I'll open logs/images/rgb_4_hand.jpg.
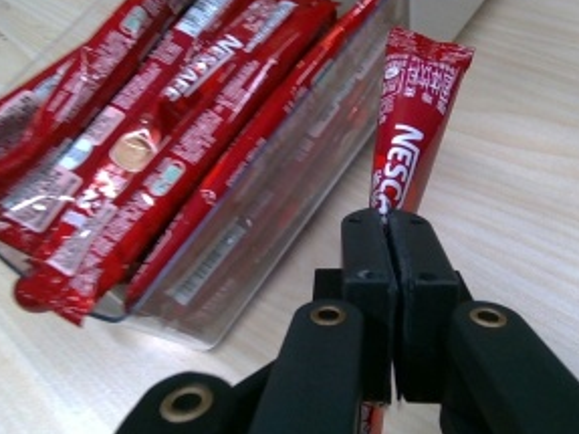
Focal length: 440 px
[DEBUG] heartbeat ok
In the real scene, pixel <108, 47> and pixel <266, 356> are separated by 139 mm, point to point.
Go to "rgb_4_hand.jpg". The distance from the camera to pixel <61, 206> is 169 mm.
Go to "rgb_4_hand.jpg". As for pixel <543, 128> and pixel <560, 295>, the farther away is pixel <543, 128>.
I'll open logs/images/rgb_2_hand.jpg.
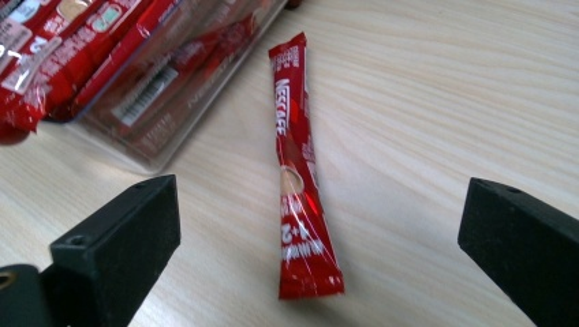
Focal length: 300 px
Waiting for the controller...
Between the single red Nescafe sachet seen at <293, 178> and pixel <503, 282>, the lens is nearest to pixel <503, 282>.
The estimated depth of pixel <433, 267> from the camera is 131 mm.
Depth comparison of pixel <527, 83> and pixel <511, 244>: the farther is pixel <527, 83>.
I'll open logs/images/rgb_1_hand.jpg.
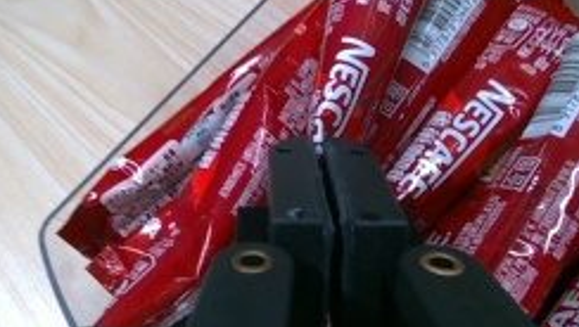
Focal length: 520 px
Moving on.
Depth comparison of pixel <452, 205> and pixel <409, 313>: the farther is pixel <452, 205>.
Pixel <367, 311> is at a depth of 78 mm.
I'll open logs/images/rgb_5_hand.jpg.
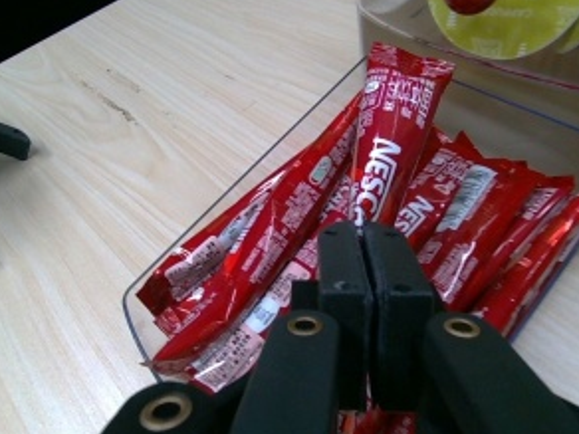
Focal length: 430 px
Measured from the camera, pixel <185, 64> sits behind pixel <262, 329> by 222 mm.
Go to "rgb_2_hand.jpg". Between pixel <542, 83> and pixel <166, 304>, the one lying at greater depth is pixel <542, 83>.
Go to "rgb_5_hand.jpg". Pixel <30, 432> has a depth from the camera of 211 mm.
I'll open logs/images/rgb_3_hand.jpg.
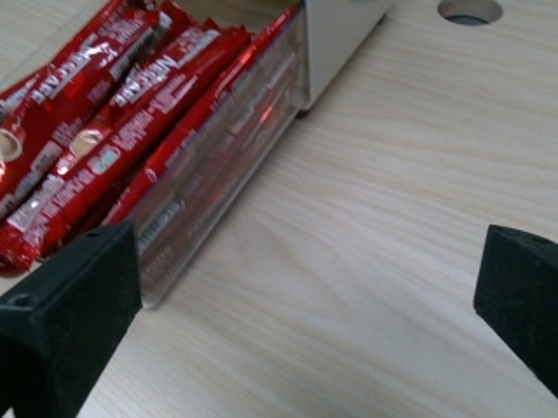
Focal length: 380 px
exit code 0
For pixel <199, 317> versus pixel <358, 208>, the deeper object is pixel <358, 208>.
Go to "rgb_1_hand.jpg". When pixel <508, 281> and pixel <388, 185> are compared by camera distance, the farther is pixel <508, 281>.
